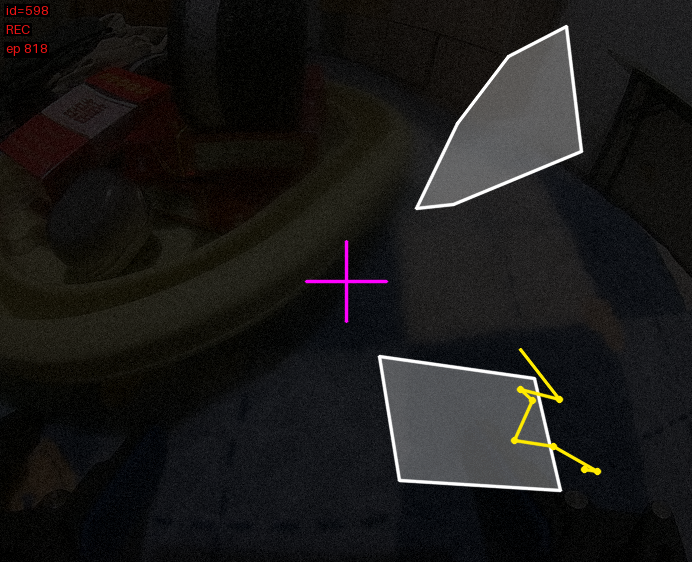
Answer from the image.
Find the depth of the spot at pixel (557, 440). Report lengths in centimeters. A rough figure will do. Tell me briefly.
I'd estimate 14cm.
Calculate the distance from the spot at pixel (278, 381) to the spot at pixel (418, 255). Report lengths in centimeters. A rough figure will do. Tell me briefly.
~11cm
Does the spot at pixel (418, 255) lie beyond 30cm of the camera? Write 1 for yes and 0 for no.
0
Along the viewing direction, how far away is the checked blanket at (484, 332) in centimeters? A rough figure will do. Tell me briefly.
17cm, roughly.
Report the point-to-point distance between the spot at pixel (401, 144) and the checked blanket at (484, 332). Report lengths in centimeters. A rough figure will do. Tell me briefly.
That's roughly 11cm.
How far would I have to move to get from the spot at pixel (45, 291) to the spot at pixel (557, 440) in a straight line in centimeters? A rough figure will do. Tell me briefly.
Roughly 25cm in a straight line.
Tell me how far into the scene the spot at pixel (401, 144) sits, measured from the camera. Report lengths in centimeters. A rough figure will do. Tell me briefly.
19cm from the camera.
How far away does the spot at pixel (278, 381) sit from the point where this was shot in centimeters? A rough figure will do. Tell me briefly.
Approximately 15cm.
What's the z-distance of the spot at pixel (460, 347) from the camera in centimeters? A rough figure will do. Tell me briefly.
17cm or so.
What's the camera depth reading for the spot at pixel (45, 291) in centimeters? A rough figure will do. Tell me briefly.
About 13cm.
